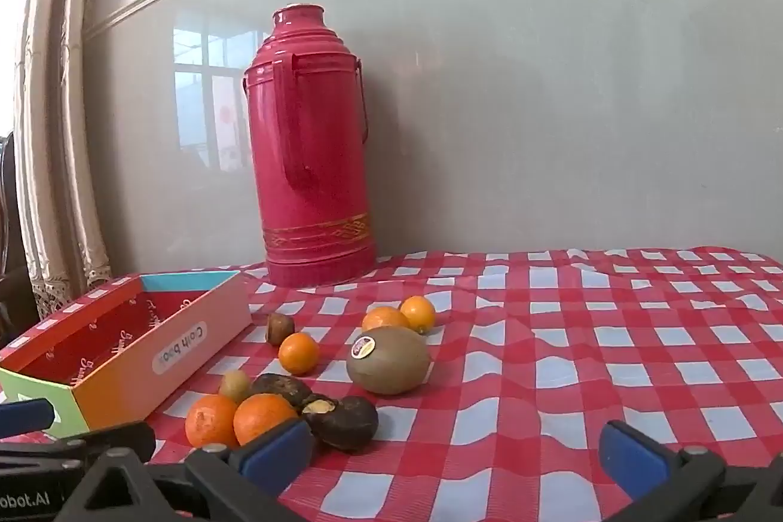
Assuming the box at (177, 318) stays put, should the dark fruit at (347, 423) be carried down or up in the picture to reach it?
up
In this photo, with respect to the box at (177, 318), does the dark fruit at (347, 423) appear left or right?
right
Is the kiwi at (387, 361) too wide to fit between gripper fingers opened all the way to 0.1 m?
no
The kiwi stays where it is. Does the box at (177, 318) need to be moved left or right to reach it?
right
